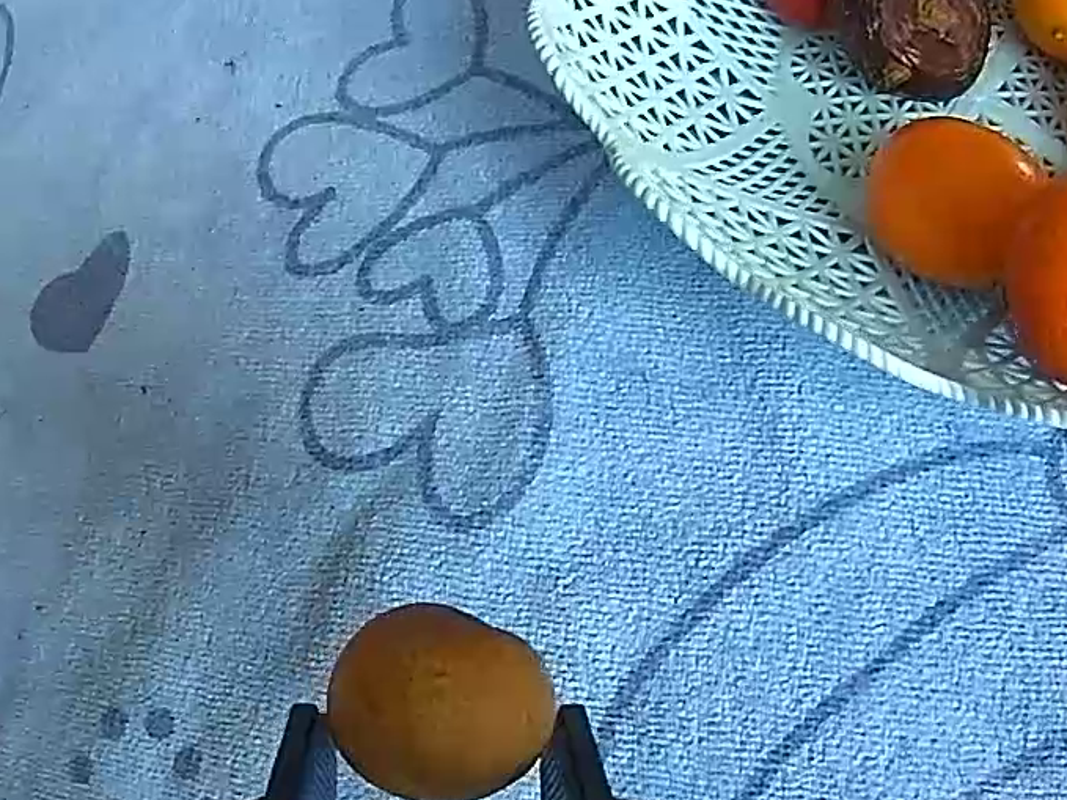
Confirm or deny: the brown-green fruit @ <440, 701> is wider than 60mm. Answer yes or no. no
